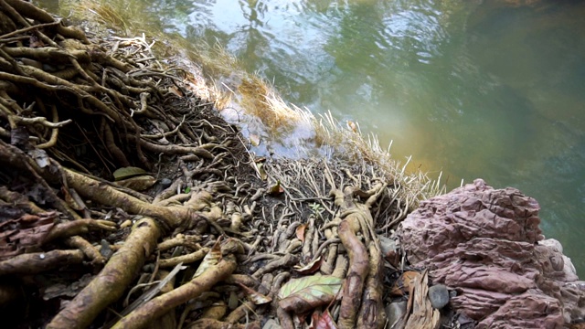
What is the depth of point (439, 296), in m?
0.66
